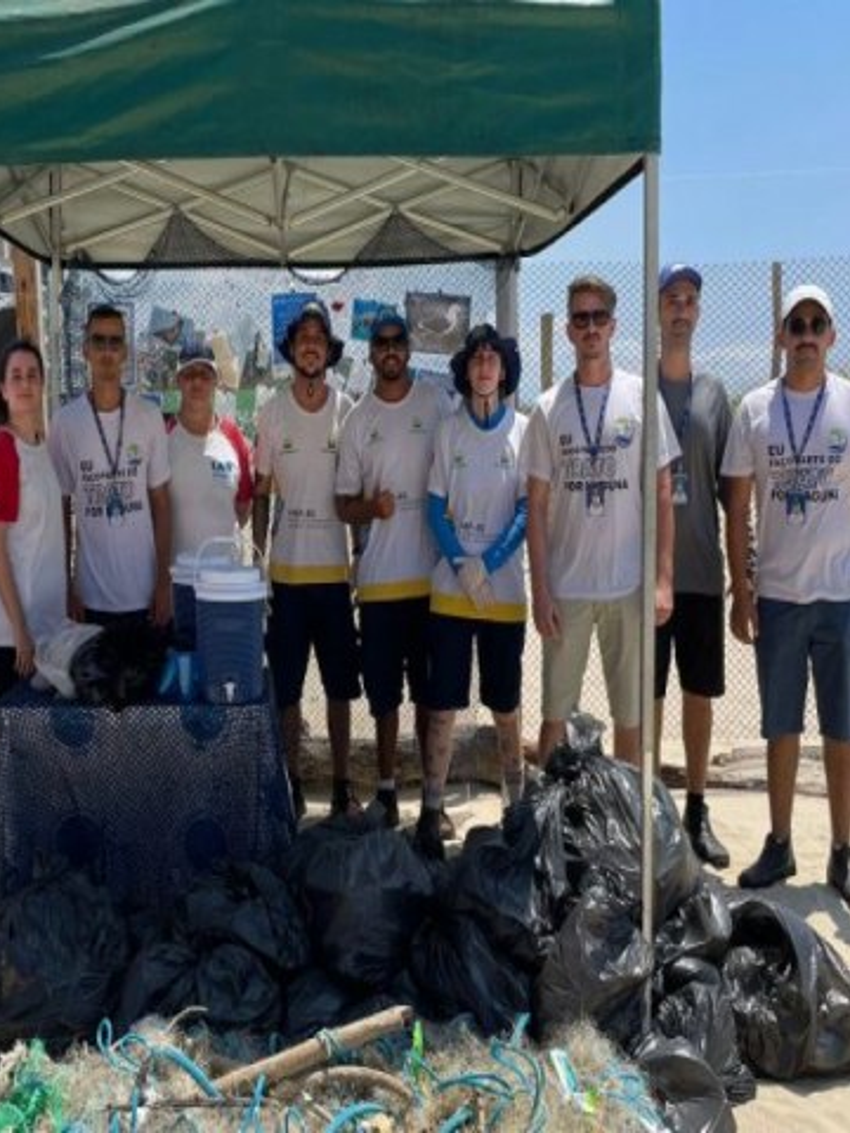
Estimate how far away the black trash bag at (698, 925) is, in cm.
363.3
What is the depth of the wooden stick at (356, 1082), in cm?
283.6
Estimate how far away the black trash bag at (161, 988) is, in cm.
335.4
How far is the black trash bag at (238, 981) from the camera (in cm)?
334.2
